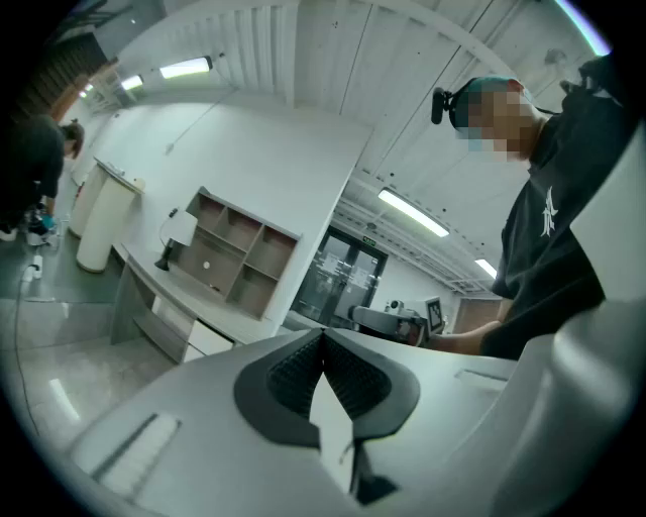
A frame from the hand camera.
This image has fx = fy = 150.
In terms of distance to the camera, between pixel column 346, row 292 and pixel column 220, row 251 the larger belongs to pixel column 346, row 292.
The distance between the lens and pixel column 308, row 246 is 1.11 m.
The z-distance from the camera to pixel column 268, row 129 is 1.24 m.
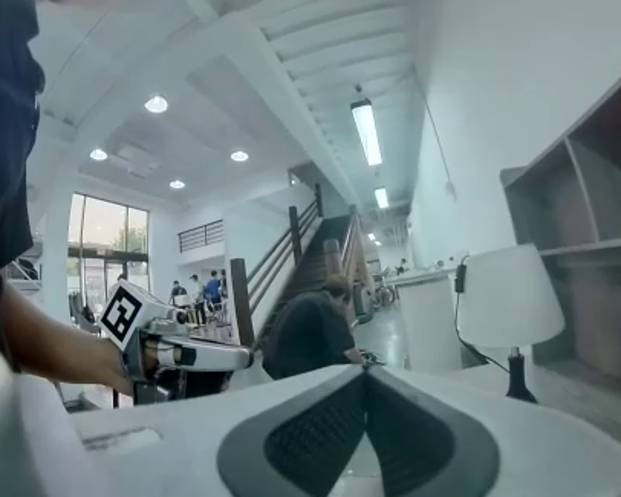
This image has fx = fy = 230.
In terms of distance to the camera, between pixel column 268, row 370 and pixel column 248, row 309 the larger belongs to pixel column 248, row 309.
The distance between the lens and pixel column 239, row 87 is 2.21 m.
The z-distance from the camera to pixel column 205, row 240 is 4.13 m.
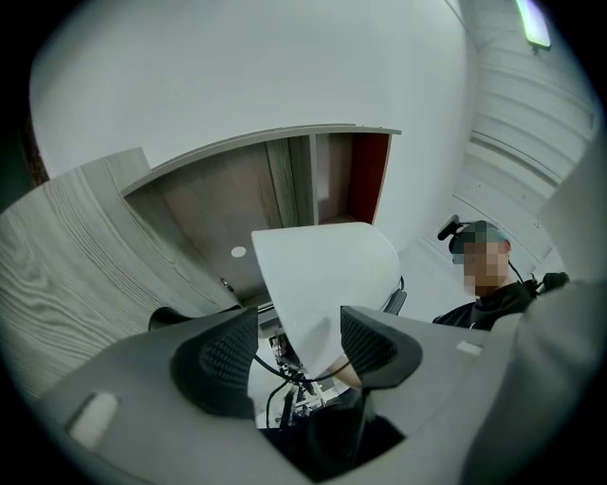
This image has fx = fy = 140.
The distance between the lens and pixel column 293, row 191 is 0.40 m.
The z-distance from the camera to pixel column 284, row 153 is 0.32 m.
